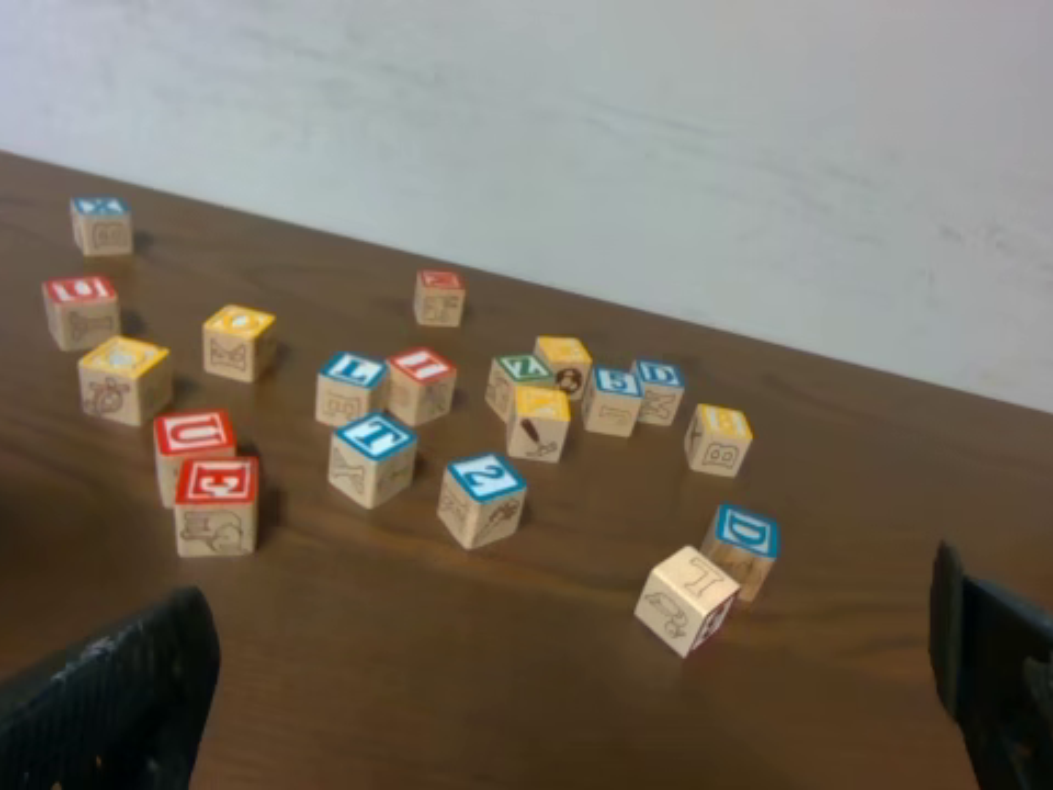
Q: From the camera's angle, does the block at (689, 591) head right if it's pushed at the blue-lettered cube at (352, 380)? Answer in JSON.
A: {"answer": "no"}
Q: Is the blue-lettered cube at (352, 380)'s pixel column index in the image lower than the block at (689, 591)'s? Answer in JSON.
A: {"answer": "yes"}
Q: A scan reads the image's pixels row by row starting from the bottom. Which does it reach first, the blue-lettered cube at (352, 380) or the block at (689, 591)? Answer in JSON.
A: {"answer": "the block"}
